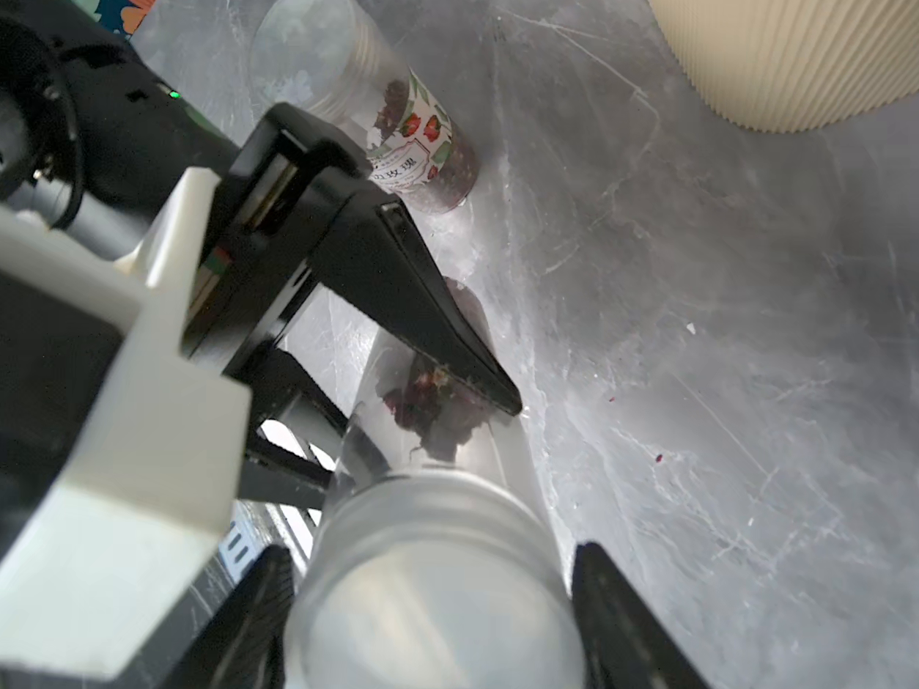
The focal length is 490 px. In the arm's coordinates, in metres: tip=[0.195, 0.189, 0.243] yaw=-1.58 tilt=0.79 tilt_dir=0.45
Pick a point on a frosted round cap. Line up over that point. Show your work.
Frosted round cap: pixel (303, 42)
Spot straight below the gripper: (419, 572)
Offset right in the picture ~ -0.093 m
Offset up in the picture ~ 0.190 m
Picture right, in the arm's axes = (cos(yaw), sin(yaw)) = (cos(-1.58), sin(-1.58)) = (-0.009, -1.000)
Picture up, in the arm's axes = (-sin(yaw), cos(yaw)) = (1.000, -0.009)
Move = offset right * picture right + offset up * picture up = -0.093 * (-0.009, -1.000) + 0.190 * (1.000, -0.009) = (0.191, 0.091) m
Goal = tip + move = (0.195, 0.189) + (0.191, 0.091) = (0.386, 0.280) m
Length of the move = sqrt(0.191**2 + 0.091**2) = 0.212 m
Lined up before moving (within 0.02 m)? 0.212 >= 0.02, so no
